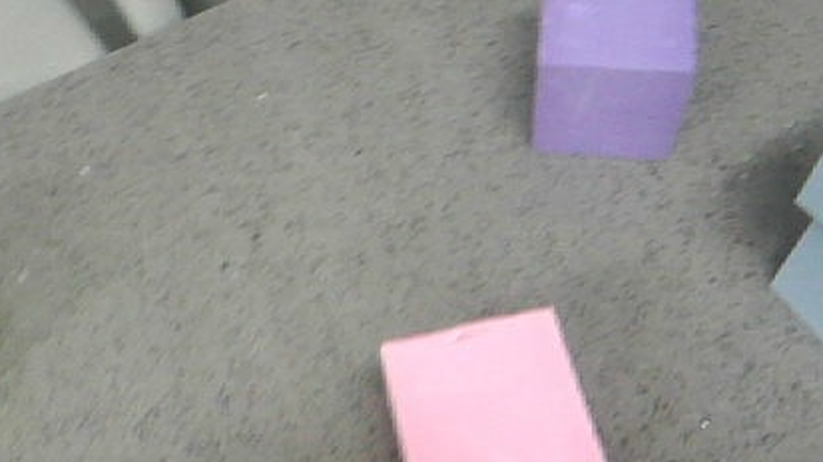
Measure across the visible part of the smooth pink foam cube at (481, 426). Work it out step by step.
Physical span ~ 6.2 cm
Opposite edges: (401, 444), (586, 404)
Span in the image = sqrt((586 - 401)**2 + (444 - 404)**2) = 189 px
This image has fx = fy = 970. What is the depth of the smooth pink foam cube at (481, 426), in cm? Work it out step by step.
Depth = focal length * physical span / span in the image = 970 * 6.2 / 189 = 31.8 cm
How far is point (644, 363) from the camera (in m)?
0.389
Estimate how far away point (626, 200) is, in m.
0.421
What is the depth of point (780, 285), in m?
0.394
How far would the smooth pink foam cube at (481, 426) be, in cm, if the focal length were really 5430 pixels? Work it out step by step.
Depth = focal length * physical span / span in the image = 5430 * 6.2 / 189 = 178.1 cm
